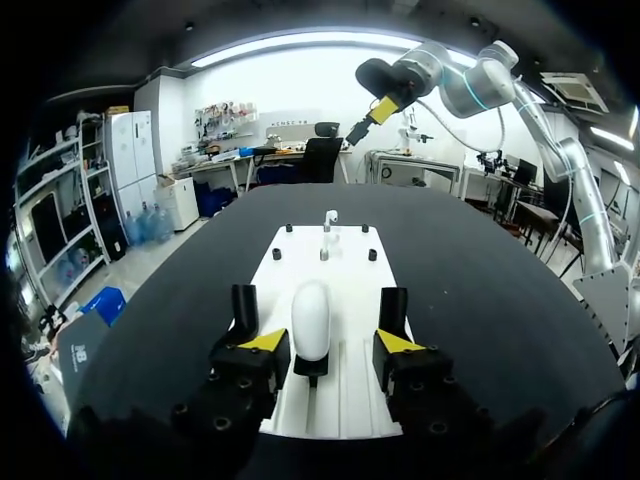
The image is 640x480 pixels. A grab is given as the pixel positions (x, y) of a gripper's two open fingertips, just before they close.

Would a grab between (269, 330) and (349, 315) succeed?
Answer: Yes

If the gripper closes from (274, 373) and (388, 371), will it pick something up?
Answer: No

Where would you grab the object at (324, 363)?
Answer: [[278, 337], [348, 340]]

